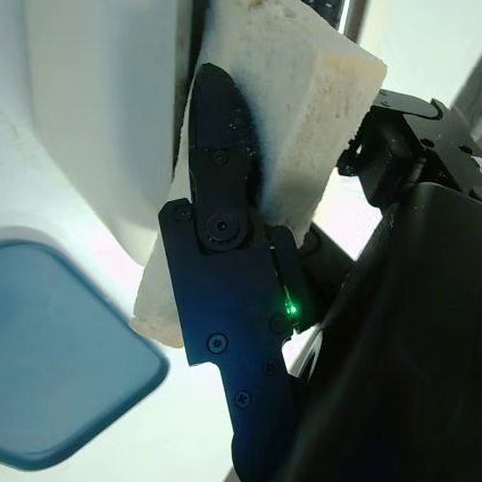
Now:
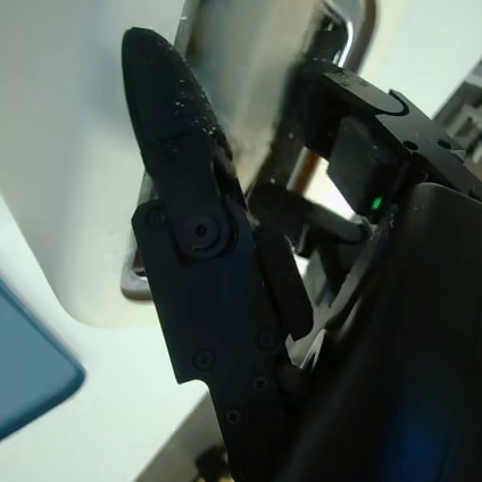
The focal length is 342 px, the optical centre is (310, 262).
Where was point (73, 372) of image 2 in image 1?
[157, 361]
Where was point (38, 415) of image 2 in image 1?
[130, 404]
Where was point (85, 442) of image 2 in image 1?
[176, 431]
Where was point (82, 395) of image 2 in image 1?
[167, 383]
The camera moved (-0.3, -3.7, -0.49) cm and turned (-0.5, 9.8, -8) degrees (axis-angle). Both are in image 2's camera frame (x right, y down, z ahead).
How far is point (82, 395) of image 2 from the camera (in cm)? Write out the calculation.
Same point in image 1: (167, 383)
Lens distortion: small
Without the rotation = (167, 383) rotated by (0.5, -9.8, 8) degrees = (75, 364)
Parallax in y = 364 − 395 = -31 px
Pixels from centre = 364 − 262 = 102 px
Depth = (focal length × move down − pixels from centre × move ahead) / parallax = (342 × (-3.7) − 102 × (-0.49)) / (-31) = (-1265.4 − (-49.98)) / (-31) = -1215.42 / (-31) = 39.2 cm
